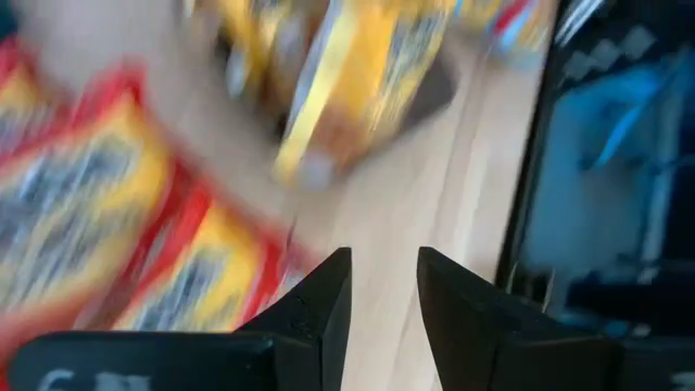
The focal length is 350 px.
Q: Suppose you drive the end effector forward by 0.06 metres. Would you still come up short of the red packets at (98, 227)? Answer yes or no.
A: no
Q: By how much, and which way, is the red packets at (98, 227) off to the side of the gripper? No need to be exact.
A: 0.11 metres left, more or less.
